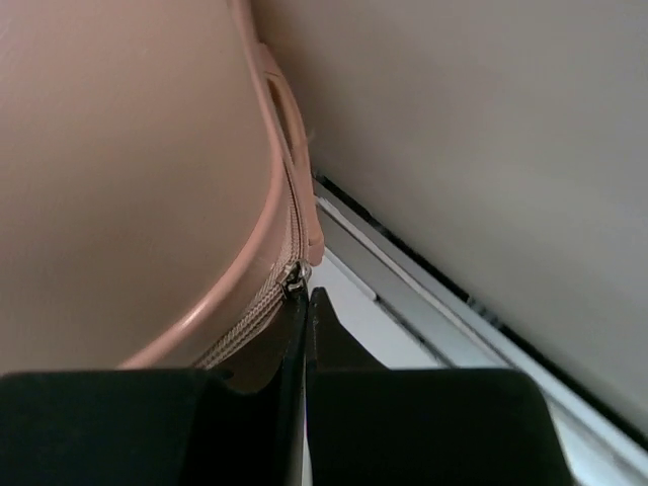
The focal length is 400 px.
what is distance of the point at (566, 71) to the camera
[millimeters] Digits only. 135
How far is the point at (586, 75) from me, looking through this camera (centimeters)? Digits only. 13.1
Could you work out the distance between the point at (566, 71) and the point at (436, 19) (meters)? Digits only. 0.056
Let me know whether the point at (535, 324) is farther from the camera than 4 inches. yes
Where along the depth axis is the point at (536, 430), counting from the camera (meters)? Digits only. 0.031
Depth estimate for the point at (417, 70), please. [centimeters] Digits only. 18.4
